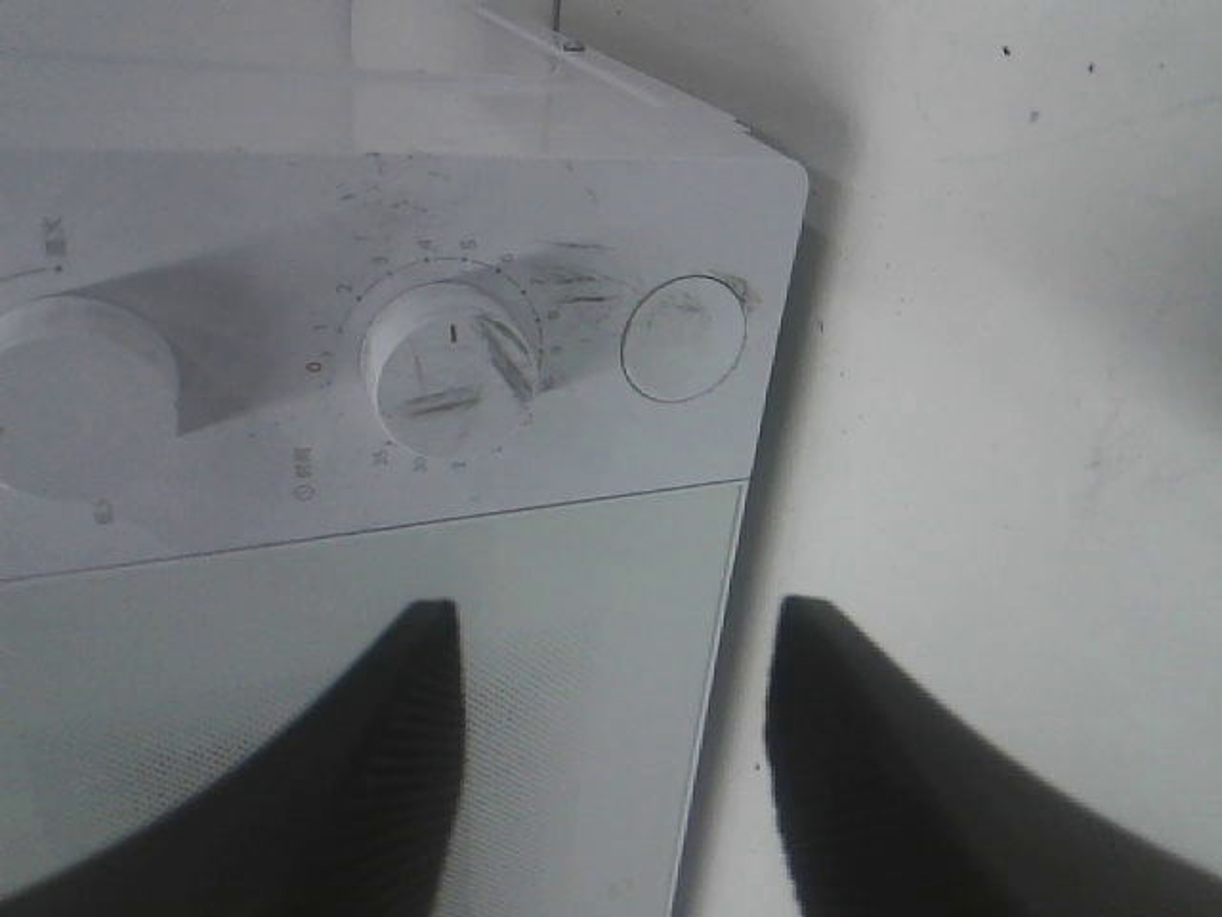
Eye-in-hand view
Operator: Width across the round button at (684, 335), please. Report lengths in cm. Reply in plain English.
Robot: Around 3.5 centimeters, I'd say.
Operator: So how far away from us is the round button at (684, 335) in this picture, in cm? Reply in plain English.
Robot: Estimated at 24.7 centimeters.
